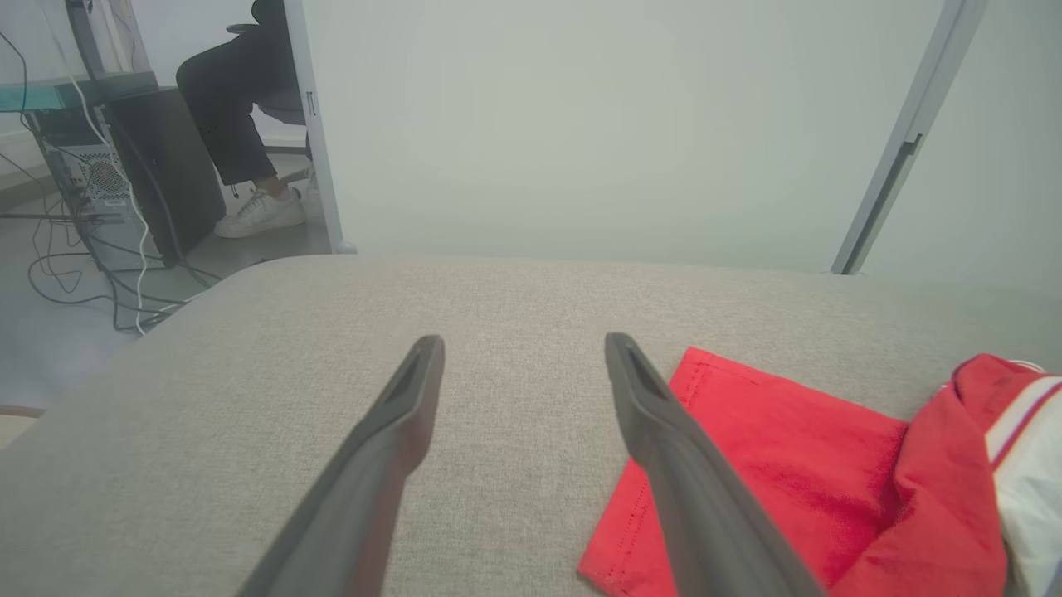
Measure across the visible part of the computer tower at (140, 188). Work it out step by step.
Physical span ≈ 44.6 cm
Edges: (104, 103), (173, 265)
Span in the image = √((173 - 104)² + (265 - 103)²) = 176 px
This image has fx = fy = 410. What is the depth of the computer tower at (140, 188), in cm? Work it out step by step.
Depth = focal length · physical span / span in the image = 410 · 44.6 / 176 = 103.9 cm
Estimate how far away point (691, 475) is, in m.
0.065
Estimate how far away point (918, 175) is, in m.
0.689
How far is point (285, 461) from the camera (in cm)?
21.8
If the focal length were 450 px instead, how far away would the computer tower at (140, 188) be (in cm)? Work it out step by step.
Depth = focal length · physical span / span in the image = 450 · 44.6 / 176 = 114.0 cm
